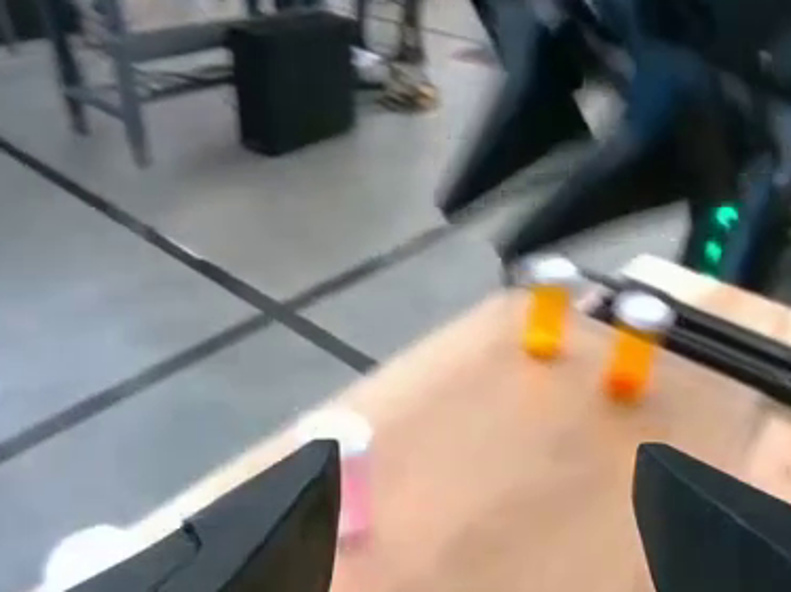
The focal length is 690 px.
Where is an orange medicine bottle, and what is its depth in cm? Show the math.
Location: (641, 311)
Edge pixels: (611, 395), (649, 297)
Size in pixels = sqrt((649 - 611)^2 + (395 - 297)^2) = 105 px
Actual size ≈ 6.4 cm
Depth = focal length * actual size / size in pixels = 690 * 6.4 / 105 = 42.1 cm
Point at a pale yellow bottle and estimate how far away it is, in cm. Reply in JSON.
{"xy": [553, 318], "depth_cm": 43.3}
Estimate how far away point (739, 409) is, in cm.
41.3
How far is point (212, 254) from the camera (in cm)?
249.0
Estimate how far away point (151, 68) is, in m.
3.31
